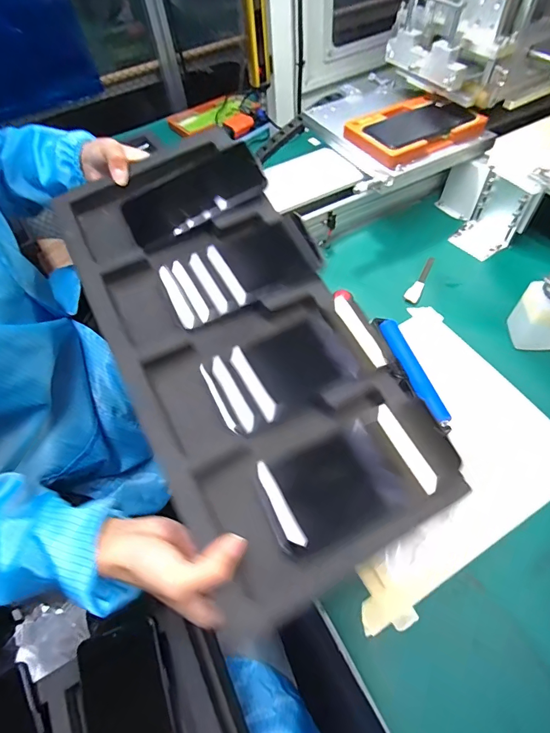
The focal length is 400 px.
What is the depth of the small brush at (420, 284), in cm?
62.3
